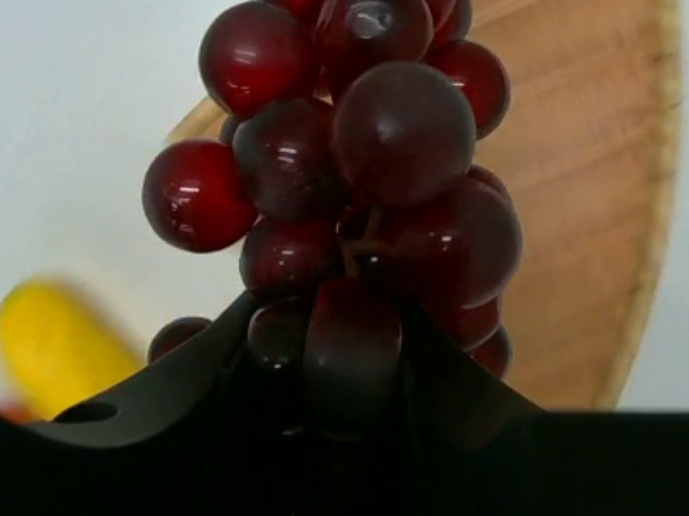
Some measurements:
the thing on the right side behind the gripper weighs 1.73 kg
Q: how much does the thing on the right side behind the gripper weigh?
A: it weighs 1.73 kg.
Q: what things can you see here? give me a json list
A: ["bunch of red grapes", "round wooden plate or tray", "yellow fruit-like object", "black gripper"]
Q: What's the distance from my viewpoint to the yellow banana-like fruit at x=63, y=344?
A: Its depth is about 33.0 centimeters.
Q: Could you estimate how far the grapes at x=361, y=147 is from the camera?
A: Looks like 10.4 centimeters.
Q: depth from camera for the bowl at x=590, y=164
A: It's 29.2 centimeters away.
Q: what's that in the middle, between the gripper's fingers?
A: a bunch of red grapes
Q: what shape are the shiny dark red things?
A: round, like little balls
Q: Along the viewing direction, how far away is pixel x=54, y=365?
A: Its depth is about 32.5 centimeters.
